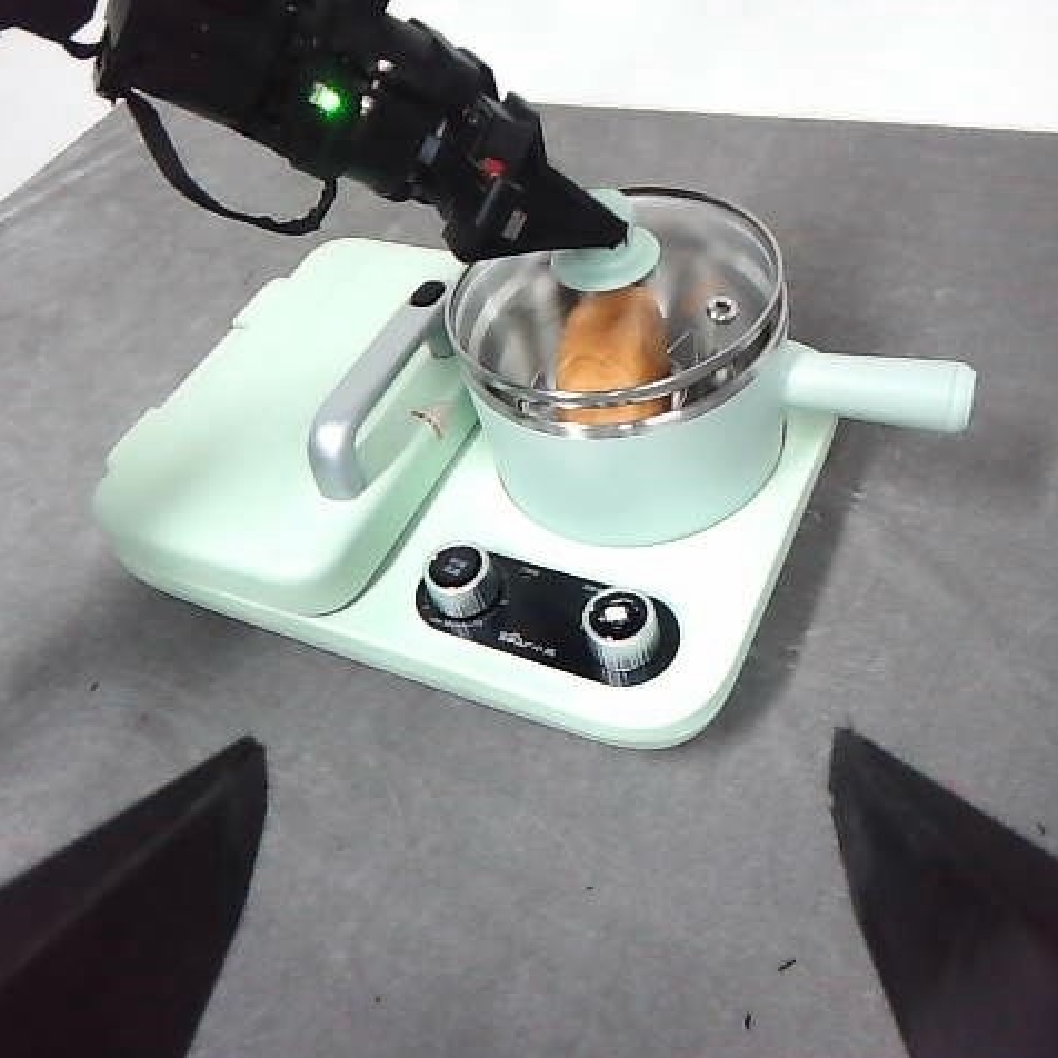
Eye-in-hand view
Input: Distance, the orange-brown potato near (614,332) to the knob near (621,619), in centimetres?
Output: Approximately 13.3cm.
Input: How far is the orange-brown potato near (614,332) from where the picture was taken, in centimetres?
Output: 46.3cm from the camera.
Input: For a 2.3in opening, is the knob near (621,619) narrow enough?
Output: Yes.
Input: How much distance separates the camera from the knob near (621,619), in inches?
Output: Roughly 17.6in.
